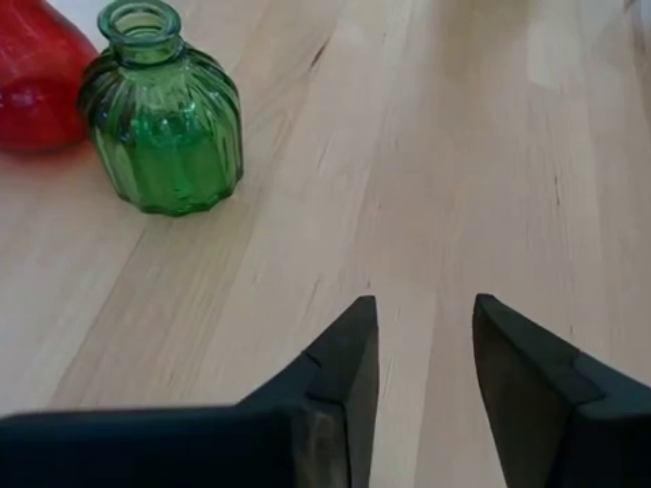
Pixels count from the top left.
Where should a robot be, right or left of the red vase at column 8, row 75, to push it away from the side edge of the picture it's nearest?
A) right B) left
B)

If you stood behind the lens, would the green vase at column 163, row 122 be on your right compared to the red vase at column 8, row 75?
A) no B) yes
B)

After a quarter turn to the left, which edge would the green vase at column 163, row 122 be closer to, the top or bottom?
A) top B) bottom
B)

